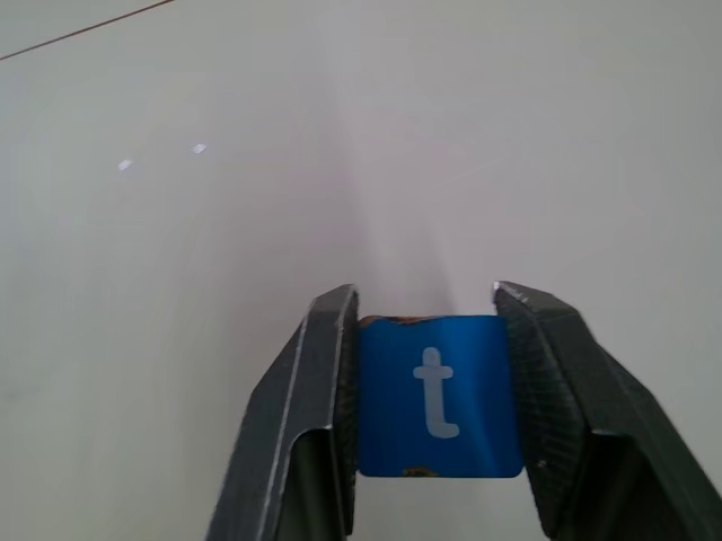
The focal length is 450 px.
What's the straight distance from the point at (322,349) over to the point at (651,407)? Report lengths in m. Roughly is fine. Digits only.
0.05

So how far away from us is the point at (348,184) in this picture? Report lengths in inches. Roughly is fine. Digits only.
6

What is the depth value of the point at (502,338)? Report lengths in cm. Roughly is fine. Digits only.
9

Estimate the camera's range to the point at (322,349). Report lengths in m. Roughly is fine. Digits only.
0.07

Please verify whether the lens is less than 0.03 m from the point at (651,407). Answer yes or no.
No.

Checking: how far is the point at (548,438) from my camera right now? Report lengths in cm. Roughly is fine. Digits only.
7

